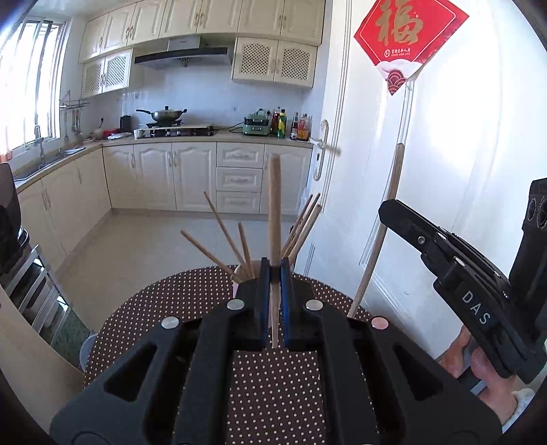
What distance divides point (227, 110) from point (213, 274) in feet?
6.331

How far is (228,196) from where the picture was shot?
1.854 metres

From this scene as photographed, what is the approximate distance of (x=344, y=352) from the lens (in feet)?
0.176

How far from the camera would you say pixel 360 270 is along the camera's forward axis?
572 mm

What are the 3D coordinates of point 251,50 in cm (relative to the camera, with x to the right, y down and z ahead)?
(-20.9, -142.6, 147.0)

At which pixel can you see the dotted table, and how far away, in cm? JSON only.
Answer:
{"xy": [273, 383], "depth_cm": 23.9}

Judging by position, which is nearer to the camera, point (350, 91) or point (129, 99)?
point (350, 91)

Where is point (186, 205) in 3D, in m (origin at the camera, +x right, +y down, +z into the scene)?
(-0.825, -0.059, 1.847)

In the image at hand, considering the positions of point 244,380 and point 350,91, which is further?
point 350,91

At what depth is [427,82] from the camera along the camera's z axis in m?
0.297

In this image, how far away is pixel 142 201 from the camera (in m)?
1.765

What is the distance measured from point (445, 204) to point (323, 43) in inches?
70.81

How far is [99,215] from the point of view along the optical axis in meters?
1.507

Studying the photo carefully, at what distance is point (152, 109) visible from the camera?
5.851 feet

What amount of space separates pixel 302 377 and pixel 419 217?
292 mm

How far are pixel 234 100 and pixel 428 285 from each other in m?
2.140

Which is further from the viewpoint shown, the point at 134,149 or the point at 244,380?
the point at 134,149

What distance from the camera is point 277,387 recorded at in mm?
234
